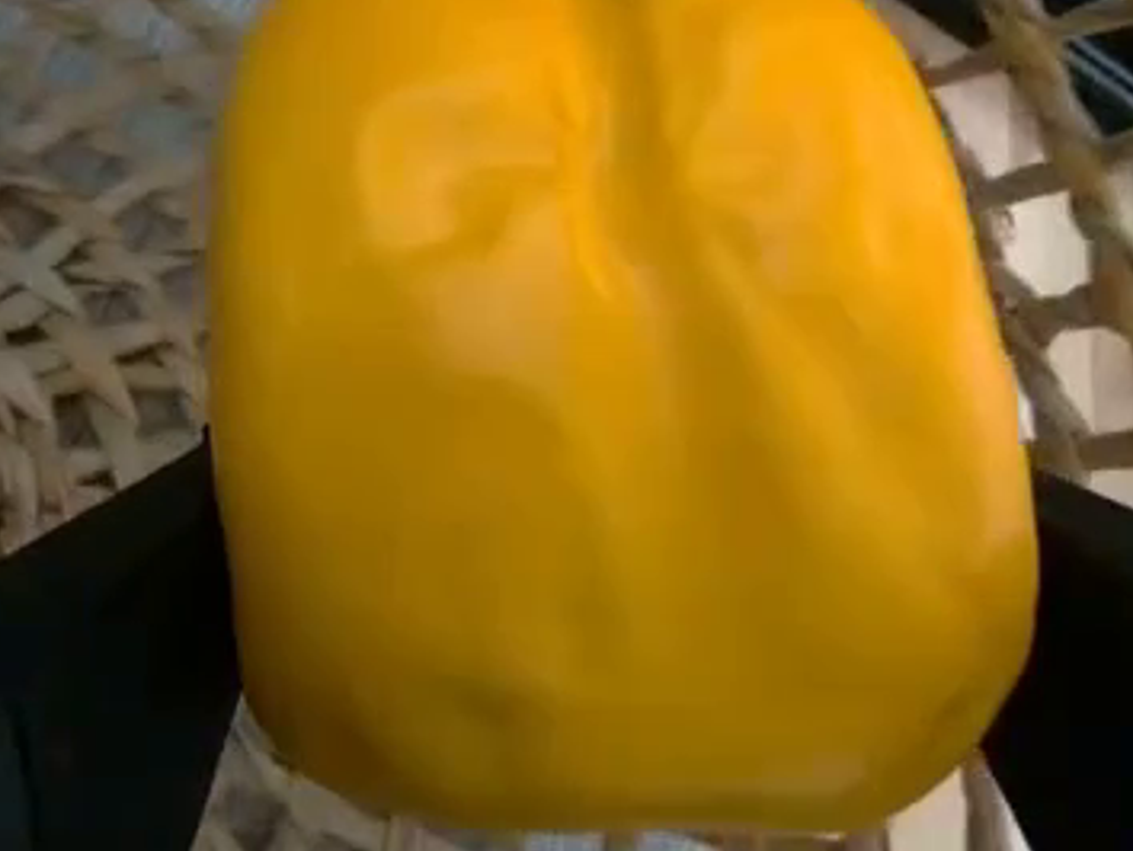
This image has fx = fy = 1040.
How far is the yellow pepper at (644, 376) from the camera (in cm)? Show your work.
Physical size ≈ 6.0 cm
Opposite edges: (209, 420), (1002, 340)
Size in pixels = √((1002 − 209)² + (420 − 340)²) = 797 px
Depth = focal length × physical size ÷ size in pixels = 1040 × 6.0 ÷ 797 = 7.8 cm
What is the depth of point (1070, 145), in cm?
16.9
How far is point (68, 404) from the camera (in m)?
0.20
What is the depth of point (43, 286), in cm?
20.5
